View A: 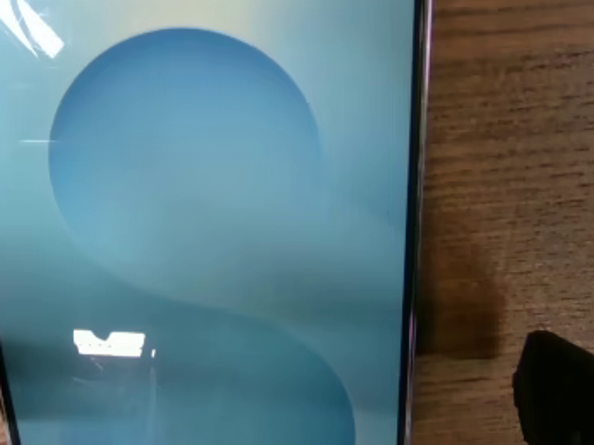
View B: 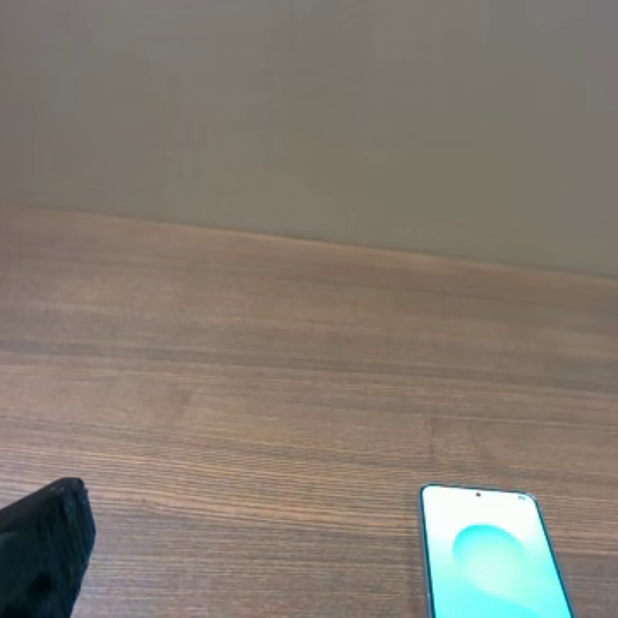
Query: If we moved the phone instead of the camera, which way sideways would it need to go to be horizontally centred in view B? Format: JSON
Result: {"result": "left"}
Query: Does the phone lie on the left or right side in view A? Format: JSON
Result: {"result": "left"}
